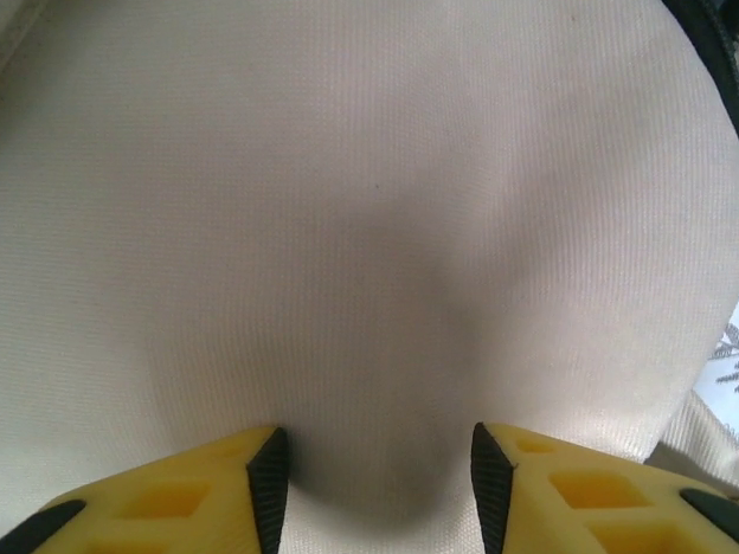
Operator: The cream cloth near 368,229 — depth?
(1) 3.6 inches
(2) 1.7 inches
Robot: 1
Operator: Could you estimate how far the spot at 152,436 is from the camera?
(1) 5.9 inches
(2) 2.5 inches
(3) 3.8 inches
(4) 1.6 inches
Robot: 3
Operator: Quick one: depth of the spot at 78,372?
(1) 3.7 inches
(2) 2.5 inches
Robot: 1
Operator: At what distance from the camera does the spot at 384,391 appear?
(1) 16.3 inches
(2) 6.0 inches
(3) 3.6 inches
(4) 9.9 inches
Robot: 3
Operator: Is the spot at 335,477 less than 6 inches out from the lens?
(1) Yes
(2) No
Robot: 1
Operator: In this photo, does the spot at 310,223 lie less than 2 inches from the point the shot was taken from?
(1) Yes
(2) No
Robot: 2
